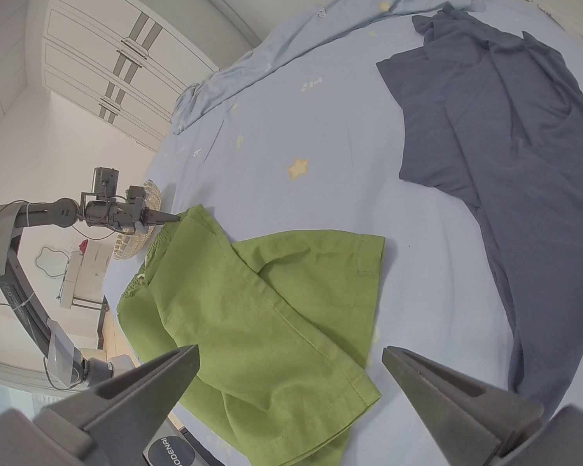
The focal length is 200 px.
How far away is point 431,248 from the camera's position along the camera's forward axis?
0.152m

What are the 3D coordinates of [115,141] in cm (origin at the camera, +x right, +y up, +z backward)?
(-190.3, 104.7, -167.3)

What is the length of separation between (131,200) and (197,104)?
2.351 ft

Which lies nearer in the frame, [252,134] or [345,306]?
[345,306]

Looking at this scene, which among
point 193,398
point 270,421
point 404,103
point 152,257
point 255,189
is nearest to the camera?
point 270,421

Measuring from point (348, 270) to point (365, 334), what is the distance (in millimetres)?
58

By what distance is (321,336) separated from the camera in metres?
0.161

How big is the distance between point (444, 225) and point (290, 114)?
0.333m

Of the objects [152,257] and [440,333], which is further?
[152,257]

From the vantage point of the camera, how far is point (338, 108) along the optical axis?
0.967 ft

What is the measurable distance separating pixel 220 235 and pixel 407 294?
0.256m

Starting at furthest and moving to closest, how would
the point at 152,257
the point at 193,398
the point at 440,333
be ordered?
the point at 152,257 → the point at 193,398 → the point at 440,333

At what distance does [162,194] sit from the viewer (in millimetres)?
631

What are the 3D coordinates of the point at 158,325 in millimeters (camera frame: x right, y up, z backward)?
(-224, -150, -276)

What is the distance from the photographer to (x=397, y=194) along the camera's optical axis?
0.190m

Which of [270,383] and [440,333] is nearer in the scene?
[440,333]

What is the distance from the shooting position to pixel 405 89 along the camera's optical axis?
231 millimetres

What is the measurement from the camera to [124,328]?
11.56 inches

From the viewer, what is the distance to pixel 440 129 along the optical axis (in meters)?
0.181

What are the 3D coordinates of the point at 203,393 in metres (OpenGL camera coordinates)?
(-0.107, -0.191, -0.185)

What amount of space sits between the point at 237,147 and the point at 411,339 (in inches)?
17.84

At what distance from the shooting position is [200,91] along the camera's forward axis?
867mm

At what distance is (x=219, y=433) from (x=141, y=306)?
28.0 cm
